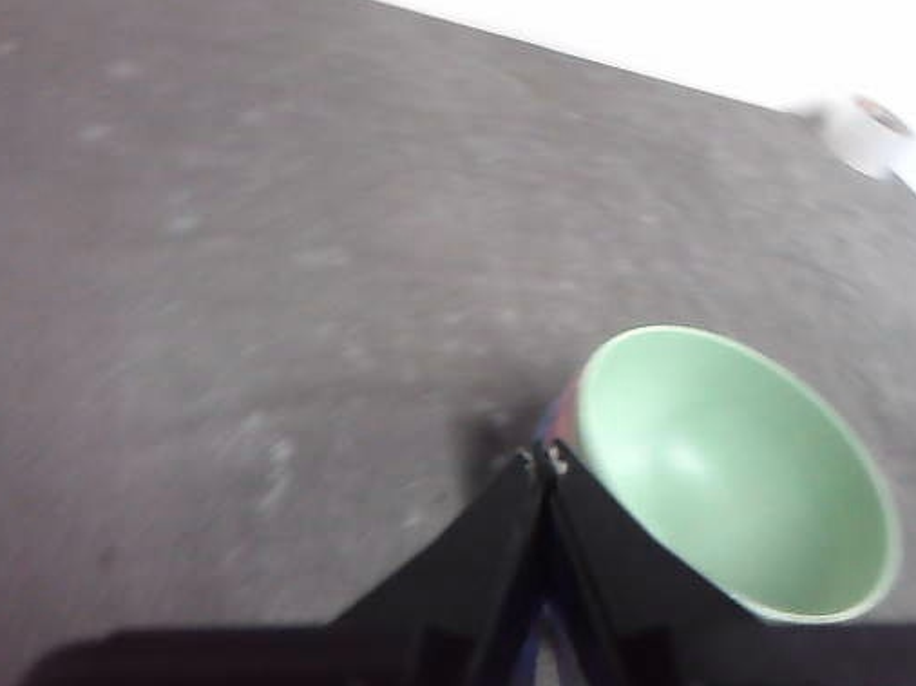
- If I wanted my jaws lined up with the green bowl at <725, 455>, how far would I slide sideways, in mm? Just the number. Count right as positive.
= 95
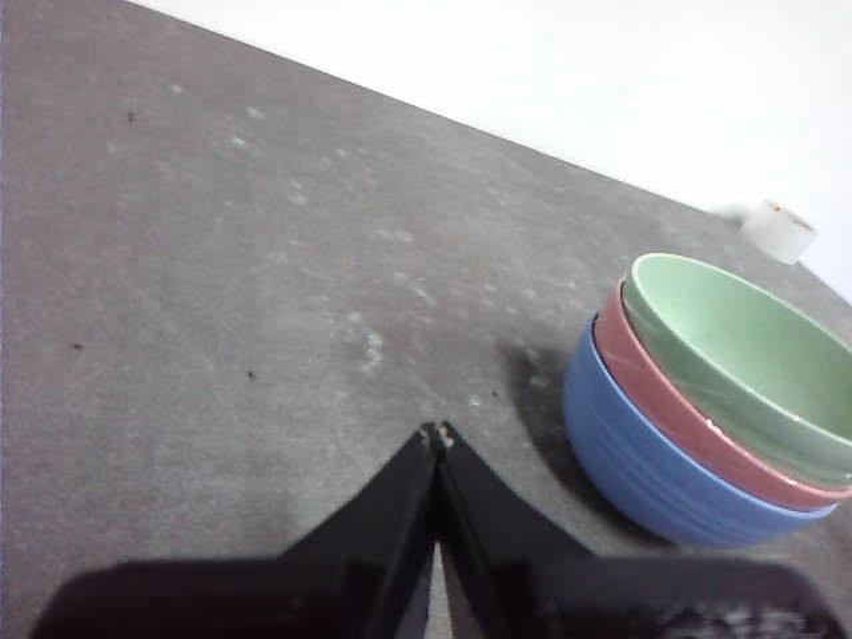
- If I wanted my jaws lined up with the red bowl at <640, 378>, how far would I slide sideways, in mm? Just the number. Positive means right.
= 90
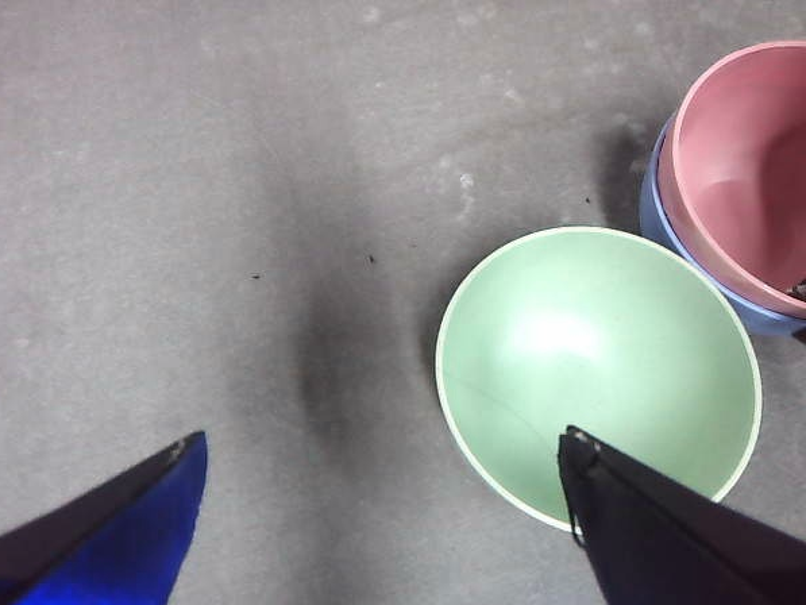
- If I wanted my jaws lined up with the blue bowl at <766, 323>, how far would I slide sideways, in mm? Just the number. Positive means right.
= 193
